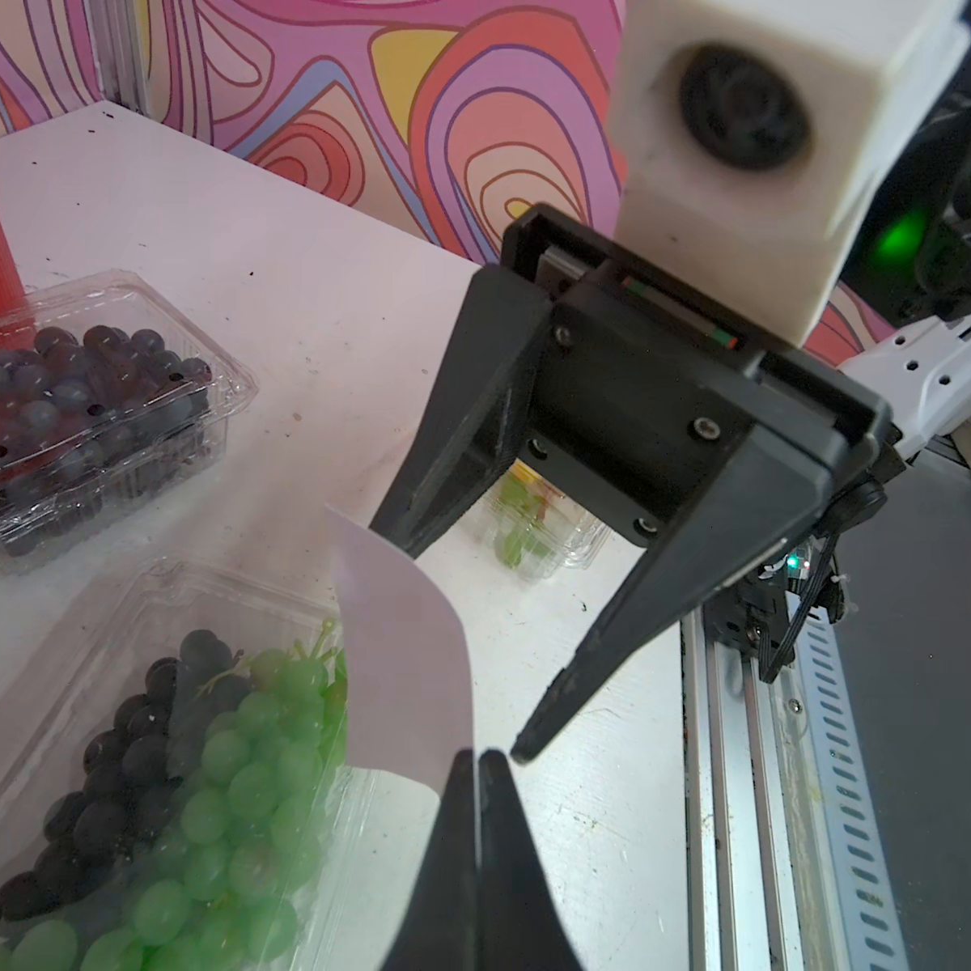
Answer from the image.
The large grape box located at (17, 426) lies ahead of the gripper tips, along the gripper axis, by 18.7cm.
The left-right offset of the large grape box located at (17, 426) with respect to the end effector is 22.7cm to the left.
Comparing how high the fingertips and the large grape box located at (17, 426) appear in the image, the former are lower.
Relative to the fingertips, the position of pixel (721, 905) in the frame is lower.
